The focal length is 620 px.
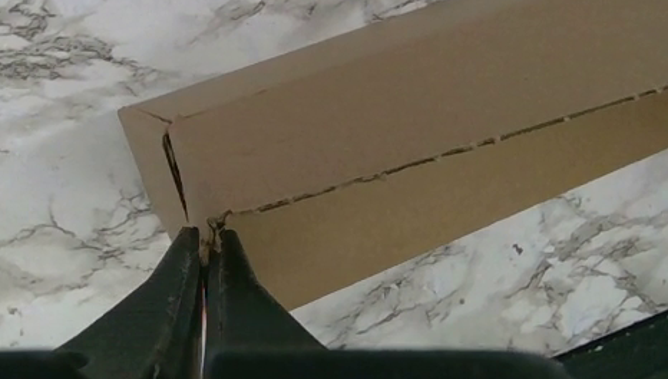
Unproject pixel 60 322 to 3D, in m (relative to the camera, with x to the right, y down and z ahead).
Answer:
(-0.160, 0.078, 0.348)

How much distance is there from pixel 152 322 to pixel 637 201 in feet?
1.52

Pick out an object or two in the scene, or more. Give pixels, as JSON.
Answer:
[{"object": "paper box", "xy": [488, 117]}]

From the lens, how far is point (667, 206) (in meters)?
0.49

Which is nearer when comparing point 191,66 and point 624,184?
point 191,66

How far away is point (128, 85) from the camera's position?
33.4cm

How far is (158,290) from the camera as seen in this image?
10.0 centimetres

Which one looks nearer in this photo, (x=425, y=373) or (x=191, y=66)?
(x=425, y=373)

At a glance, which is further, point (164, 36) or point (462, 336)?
point (462, 336)

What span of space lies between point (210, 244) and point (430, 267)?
317mm

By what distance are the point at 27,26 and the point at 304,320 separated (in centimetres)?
24.4

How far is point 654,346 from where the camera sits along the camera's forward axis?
0.52 metres

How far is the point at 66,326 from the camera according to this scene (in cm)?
35.0

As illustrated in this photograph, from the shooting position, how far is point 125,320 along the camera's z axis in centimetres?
8.7

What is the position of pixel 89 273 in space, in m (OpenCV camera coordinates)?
(-0.142, 0.049, 0.348)

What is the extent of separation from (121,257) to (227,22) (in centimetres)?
15.0

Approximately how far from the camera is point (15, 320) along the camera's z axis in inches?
13.31

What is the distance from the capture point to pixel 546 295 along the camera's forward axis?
0.47m
